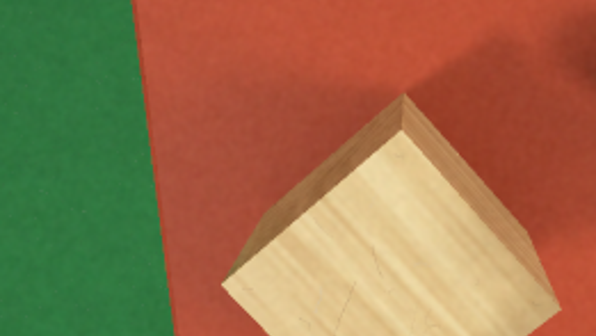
[request] Estimate the camera's range to the cube at [391, 273].
[reply] 0.171 m.
[request] Could you check which is nearer to the camera, point [284, 184] or point [247, 286]?
[reply] Point [247, 286].
[request] Is it point [295, 67] or point [124, 8] that's farther from the camera?
[reply] Point [124, 8].
[request] Measure how far point [430, 106] and point [284, 184] are from each other.
[reply] 0.046 m.
[request] Estimate the real-world distance between the cube at [391, 273] and point [124, 8].
[reply] 0.975 m.
